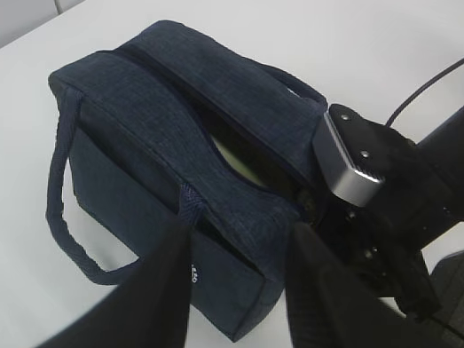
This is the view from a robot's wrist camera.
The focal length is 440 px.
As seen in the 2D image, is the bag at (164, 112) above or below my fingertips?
Above.

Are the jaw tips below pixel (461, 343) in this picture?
No.

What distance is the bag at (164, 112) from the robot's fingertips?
18.9 cm.

